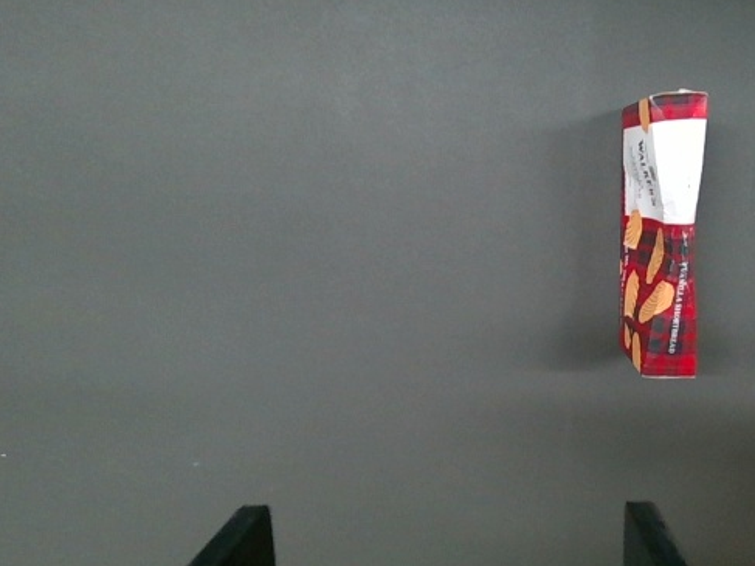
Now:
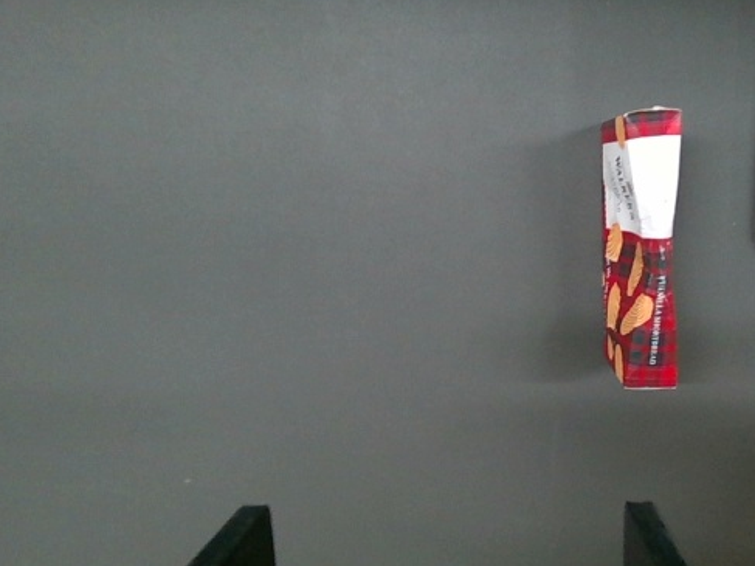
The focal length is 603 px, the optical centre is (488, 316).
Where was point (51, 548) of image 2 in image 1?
[58, 528]
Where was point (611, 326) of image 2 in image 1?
[629, 314]
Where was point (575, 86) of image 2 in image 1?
[598, 69]
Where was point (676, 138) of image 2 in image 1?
[702, 122]
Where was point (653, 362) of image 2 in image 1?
[672, 350]
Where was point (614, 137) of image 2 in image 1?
[637, 120]
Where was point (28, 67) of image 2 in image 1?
[43, 41]
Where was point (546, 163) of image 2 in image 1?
[566, 148]
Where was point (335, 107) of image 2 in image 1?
[353, 87]
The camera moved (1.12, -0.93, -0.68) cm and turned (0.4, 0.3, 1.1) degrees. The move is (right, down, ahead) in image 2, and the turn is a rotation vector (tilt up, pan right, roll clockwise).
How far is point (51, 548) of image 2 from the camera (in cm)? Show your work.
Match in image 1: (58, 528)
Lens distortion: small
Without the rotation = (58, 528) rotated by (-0.4, -0.3, -1.1) degrees = (56, 542)
Disparity in y = 542 - 548 = -6 px, too small to triangulate
Depth by eye ≈ 65.1 cm
